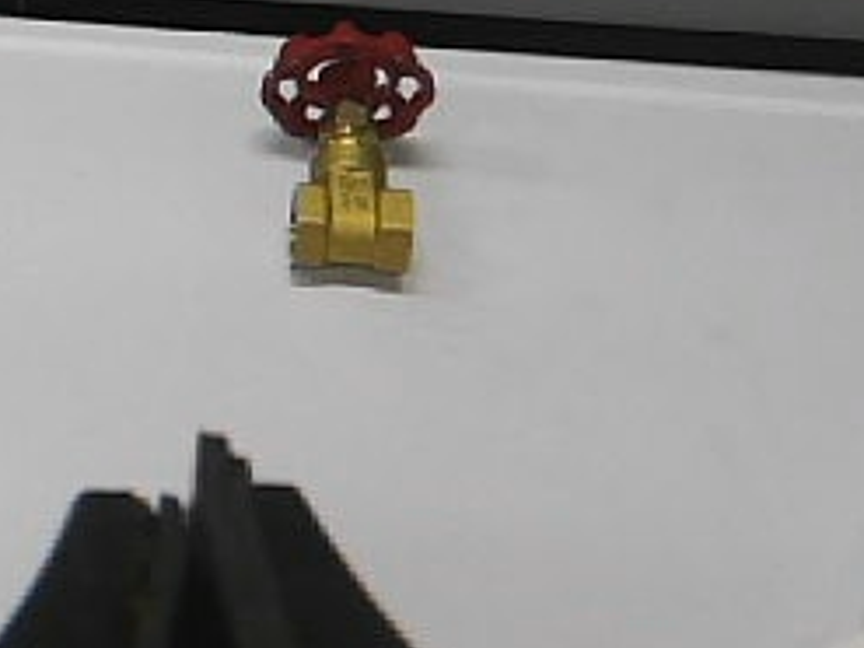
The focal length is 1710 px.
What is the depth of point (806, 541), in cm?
43.0
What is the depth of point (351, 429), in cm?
45.0
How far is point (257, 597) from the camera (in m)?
0.103
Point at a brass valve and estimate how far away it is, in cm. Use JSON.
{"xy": [344, 89], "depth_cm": 51.9}
